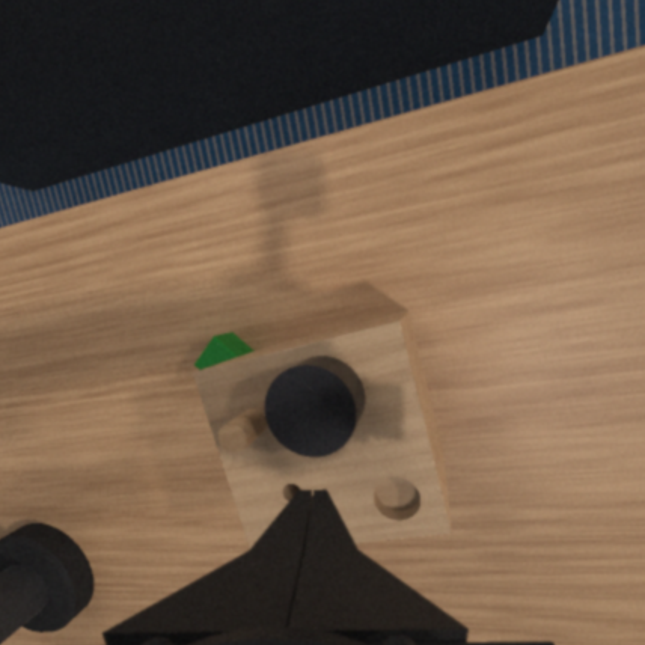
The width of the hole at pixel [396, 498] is 2 cm.
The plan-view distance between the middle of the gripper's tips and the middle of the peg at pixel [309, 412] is 2 cm.
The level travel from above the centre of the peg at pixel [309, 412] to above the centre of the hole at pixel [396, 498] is 5 cm.
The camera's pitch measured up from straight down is 17 degrees.
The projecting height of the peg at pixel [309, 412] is 2 cm.
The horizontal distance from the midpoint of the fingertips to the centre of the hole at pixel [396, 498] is 3 cm.
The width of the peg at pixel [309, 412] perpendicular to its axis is 4 cm.
